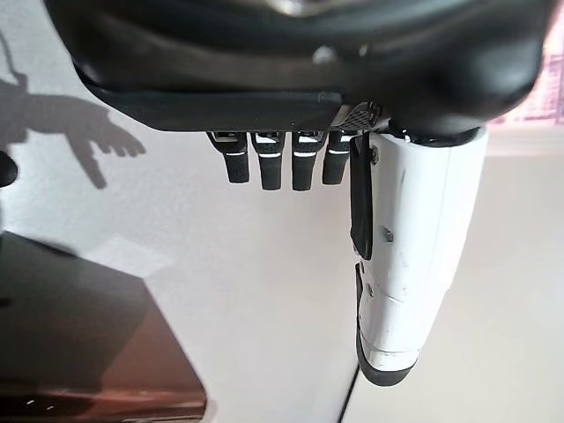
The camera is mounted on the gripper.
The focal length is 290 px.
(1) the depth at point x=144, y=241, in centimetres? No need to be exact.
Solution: Its depth is about 67 cm.
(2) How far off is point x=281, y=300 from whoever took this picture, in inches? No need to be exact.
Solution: 43 in from the camera.
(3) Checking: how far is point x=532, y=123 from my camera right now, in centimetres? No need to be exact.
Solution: Roughly 215 cm from the viewpoint.
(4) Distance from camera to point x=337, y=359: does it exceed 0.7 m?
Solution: Yes
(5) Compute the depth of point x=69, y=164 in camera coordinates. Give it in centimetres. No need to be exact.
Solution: It's roughly 54 cm from the lens.
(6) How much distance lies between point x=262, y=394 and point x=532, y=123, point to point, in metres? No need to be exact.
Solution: approx 2.58 m
